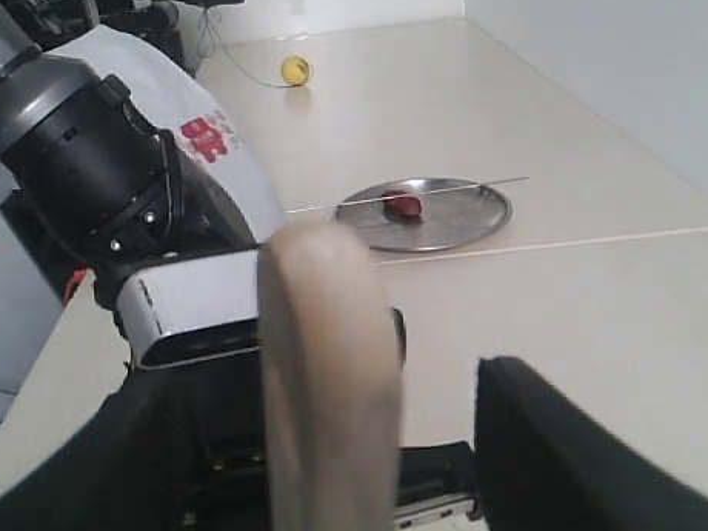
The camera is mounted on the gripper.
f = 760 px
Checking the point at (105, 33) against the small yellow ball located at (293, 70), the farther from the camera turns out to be the small yellow ball located at (293, 70).
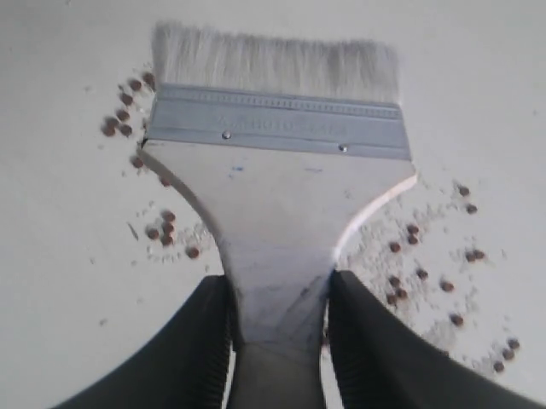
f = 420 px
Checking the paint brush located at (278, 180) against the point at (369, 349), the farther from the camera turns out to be the paint brush located at (278, 180).
